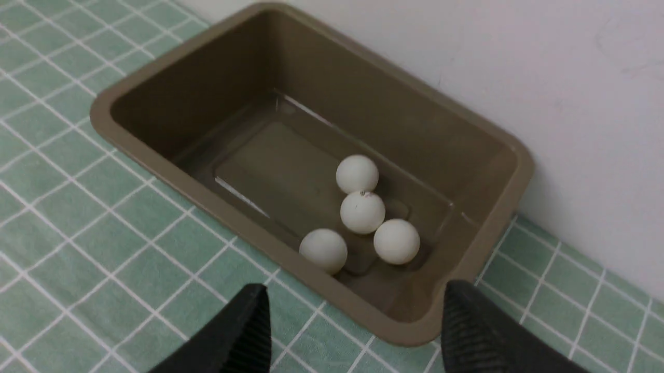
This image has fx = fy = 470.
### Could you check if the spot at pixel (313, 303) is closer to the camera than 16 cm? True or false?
False.

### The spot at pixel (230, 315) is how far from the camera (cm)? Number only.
9.8

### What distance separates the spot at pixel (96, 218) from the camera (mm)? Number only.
306

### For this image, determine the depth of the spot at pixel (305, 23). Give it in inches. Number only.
13.6

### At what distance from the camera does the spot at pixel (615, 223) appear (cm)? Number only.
34.2

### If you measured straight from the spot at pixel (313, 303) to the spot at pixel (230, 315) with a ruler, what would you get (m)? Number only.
0.206

